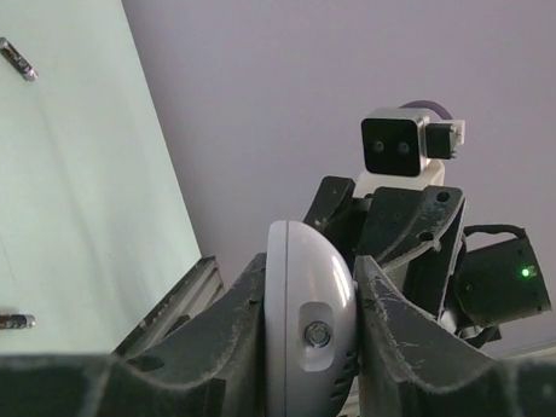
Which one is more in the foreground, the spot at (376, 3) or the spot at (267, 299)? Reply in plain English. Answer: The spot at (267, 299) is closer.
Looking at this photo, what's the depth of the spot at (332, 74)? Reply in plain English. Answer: It's roughly 77.9 centimeters from the lens.
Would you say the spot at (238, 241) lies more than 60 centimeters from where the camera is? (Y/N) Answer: Y
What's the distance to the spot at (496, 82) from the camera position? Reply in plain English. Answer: It's about 75.4 centimeters away.
